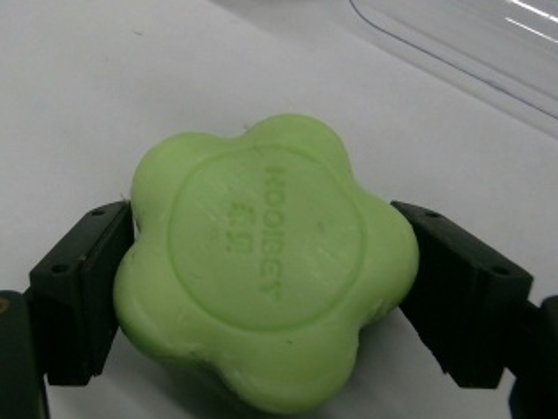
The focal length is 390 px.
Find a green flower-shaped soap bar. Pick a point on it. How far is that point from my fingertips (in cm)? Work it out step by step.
Where the fingertips would meet: at (255, 234), depth: about 11.2 cm
Green flower-shaped soap bar: at (271, 260), depth: about 6.5 cm
Ahead = object depth - fingertip depth = 6.5 - 11.2 = -4.7 cm
Right of the fingertips: about -0.1 cm
Down from the fingertips: about 0.2 cm
Straight-line distance = sqrt(ahead^2 + right^2 + down^2) = sqrt((-4.7)^2 + (-0.1)^2 + 0.2^2) = 4.7 cm
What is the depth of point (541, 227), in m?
0.115
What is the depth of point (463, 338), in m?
0.070
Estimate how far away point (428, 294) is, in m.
0.080
